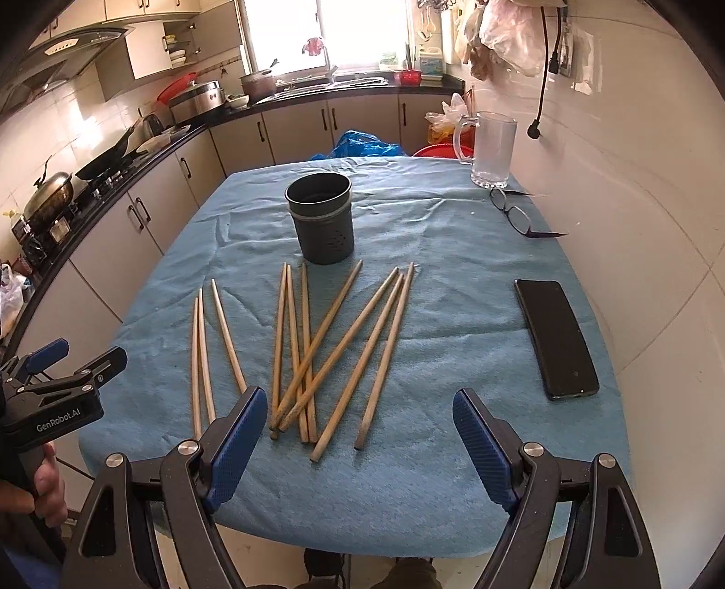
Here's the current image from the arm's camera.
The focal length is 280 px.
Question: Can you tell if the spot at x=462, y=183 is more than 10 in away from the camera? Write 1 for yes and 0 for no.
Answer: 1

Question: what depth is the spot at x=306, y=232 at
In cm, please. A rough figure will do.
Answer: 34 cm

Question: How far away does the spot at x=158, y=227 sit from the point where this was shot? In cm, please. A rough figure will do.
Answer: 102 cm

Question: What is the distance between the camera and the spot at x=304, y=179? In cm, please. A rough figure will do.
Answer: 35 cm

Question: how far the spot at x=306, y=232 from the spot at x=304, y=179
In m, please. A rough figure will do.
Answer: 0.08 m

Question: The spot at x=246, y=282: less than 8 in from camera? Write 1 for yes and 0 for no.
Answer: 0

